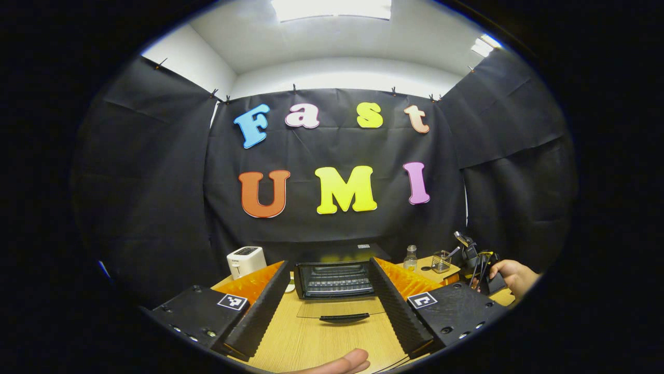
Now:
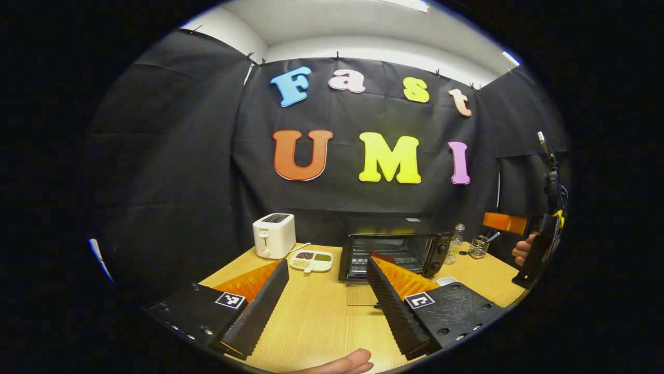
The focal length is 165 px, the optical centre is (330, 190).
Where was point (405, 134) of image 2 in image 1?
[359, 164]
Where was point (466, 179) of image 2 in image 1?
[425, 198]
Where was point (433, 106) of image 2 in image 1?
[387, 129]
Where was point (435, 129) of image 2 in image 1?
[390, 153]
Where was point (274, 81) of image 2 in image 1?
[237, 121]
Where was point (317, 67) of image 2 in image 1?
[275, 103]
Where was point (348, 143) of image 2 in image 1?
[305, 180]
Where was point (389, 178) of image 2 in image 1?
[345, 209]
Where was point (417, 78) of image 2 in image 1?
[370, 102]
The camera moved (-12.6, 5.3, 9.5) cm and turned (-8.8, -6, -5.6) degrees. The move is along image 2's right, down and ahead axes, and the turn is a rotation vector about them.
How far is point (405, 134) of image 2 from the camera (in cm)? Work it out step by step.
Match in image 1: (359, 164)
Lens distortion: too large to triangulate
Depth by eye ~ 80.1 cm
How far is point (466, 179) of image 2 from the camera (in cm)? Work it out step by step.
Match in image 1: (425, 198)
Lens distortion: too large to triangulate
Depth by eye ~ 72.7 cm
